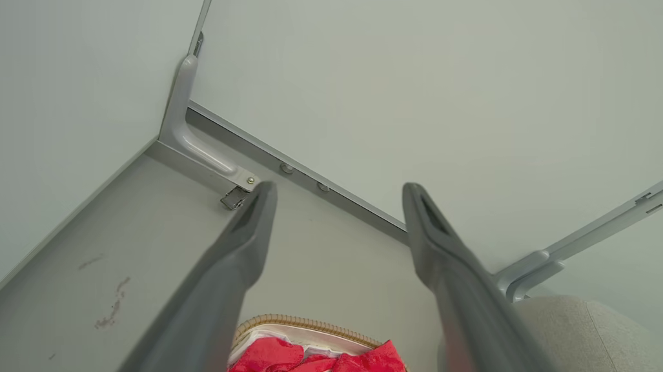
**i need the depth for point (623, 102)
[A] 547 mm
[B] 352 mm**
[A]

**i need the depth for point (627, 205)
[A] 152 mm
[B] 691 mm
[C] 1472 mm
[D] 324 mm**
[B]

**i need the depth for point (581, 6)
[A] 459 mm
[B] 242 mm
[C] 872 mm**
[A]

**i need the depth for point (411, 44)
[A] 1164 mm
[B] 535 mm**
[B]

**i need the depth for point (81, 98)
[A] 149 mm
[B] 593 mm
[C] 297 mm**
[C]

